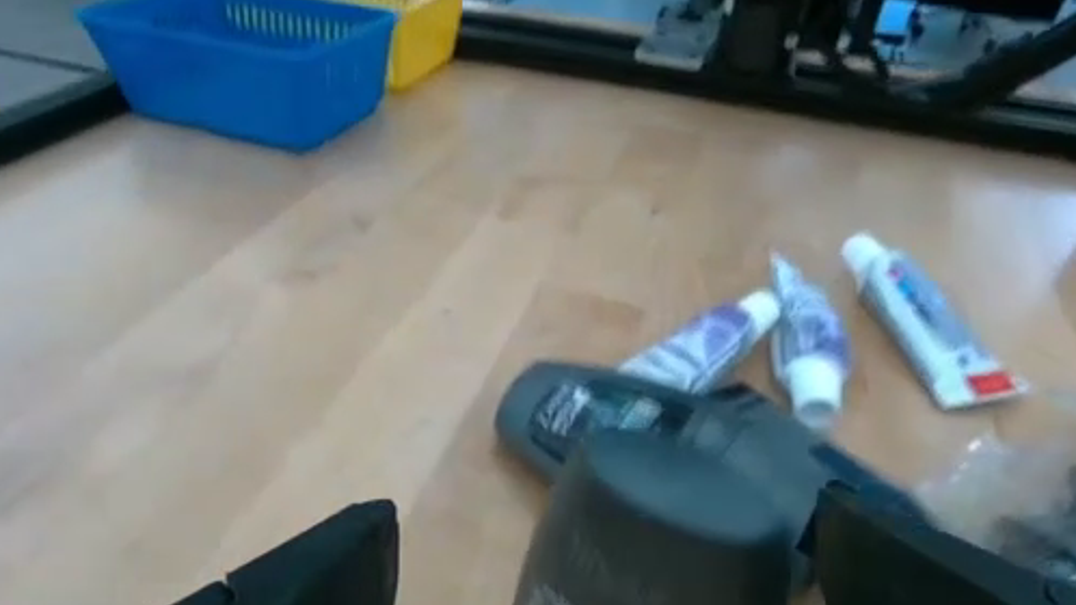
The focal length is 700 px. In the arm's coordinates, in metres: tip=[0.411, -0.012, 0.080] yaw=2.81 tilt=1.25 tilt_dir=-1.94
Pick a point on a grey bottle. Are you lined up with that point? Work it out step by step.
Grey bottle: pixel (651, 567)
Spot straight below the gripper: (602, 514)
Error right in the picture: about 0.004 m
Error up in the picture: about -0.020 m
Picture right, in the arm's axes = (cos(yaw), sin(yaw)) = (cos(2.81), sin(2.81)) = (-0.946, 0.326)
Picture up, in the arm's axes = (-sin(yaw), cos(yaw)) = (-0.326, -0.946)
Move = error right * picture right + error up * picture up = 0.004 * (-0.946, 0.326) + (-0.020) * (-0.326, -0.946) = (0.003, 0.020) m
Target = tip + move = (0.411, -0.012) + (0.003, 0.020) = (0.414, 0.008) m
Distance to move = sqrt(0.003^2 + 0.020^2) = 0.02022 m
Lined up (within 0.02 m)? 0.02022 >= 0.02, so no
